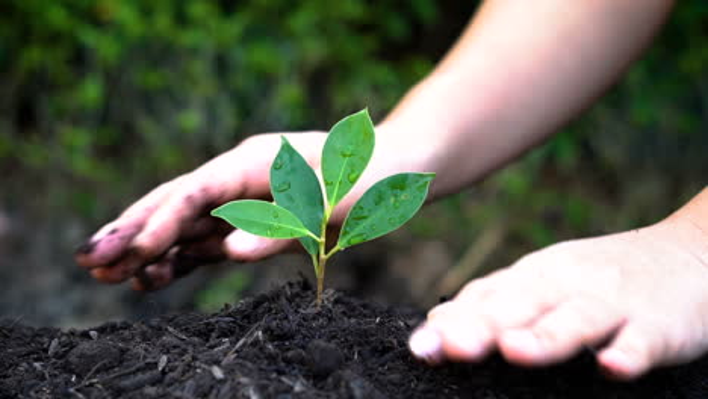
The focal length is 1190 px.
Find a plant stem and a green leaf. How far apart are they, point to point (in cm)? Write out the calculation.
Plant stem: pixel (321, 256), depth ≈ 58.2 cm
Green leaf: pixel (298, 191), depth ≈ 58.0 cm
Gap in the image plane ≈ 3.4 cm
Depth gap = 58.2 - 58.0 = 0.2 cm
Distance = √(gap in the image plane² + depth gap²) = √(3.4² + 0.2²) = 3.4 cm
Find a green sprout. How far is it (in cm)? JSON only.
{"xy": [318, 207], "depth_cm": 58.4}
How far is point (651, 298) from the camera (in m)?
0.539
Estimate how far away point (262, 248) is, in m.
0.674
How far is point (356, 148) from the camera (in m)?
0.570
